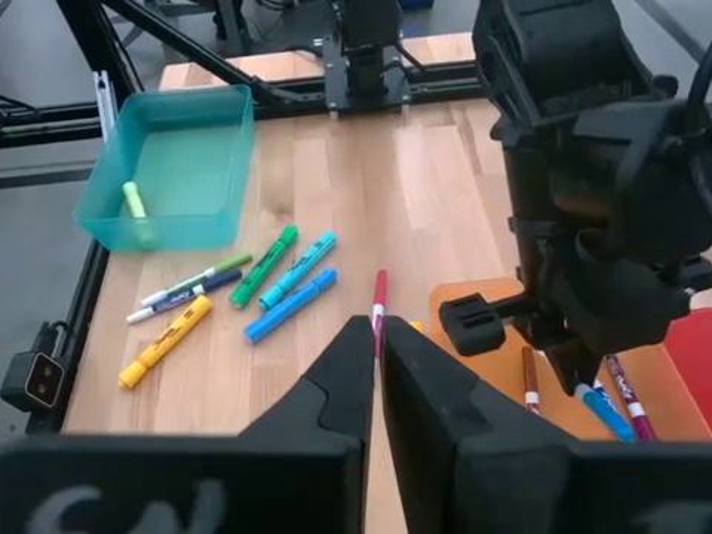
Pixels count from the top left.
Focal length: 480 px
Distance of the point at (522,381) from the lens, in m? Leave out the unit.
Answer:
0.466
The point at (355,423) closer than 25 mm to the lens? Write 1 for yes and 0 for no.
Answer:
0
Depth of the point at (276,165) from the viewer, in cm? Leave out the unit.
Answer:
67.4
